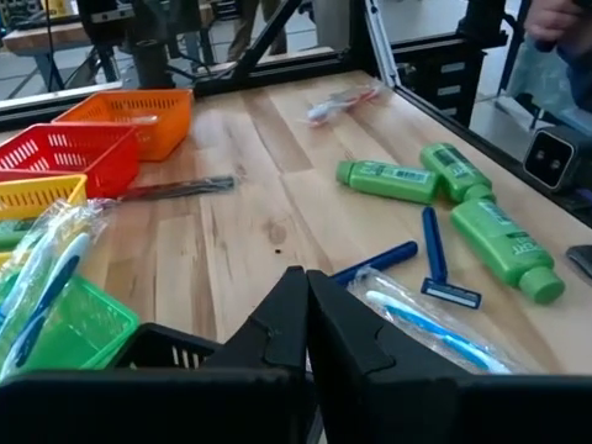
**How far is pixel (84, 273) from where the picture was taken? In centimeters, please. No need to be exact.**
35 cm

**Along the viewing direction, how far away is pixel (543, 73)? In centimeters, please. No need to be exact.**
262 cm

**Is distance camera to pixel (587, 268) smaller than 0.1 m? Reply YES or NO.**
NO

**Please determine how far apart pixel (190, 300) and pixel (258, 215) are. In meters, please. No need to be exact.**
0.12 m

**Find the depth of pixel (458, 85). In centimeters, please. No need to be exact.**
83 cm

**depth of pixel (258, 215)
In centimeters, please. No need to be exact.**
40 cm

